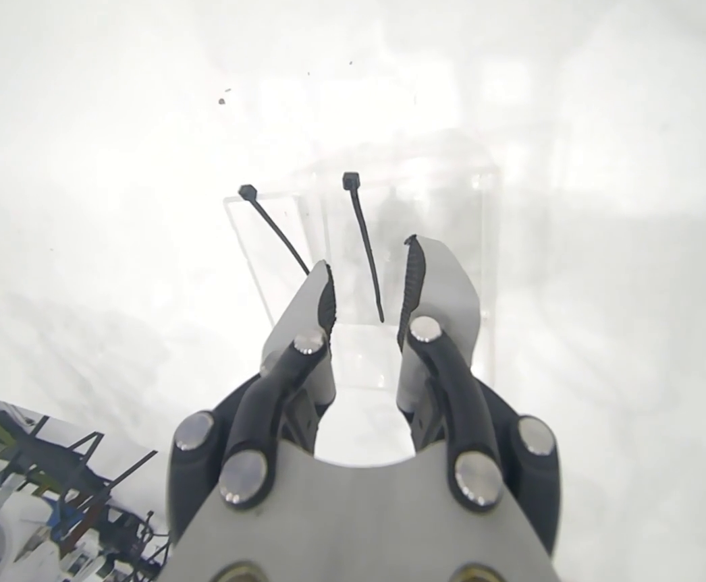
range to the surface at (476,160): 10.9cm.
estimated 3D distance, the surface at (310,253) to the surface at (494,429): 11.4cm.
the surface at (455,393) vs the surface at (310,253) nearer: The surface at (455,393).
nearer to lens (the surface at (494,429) / the surface at (495,268)): The surface at (494,429).
the surface at (568,239) camera distance: 11.4cm.
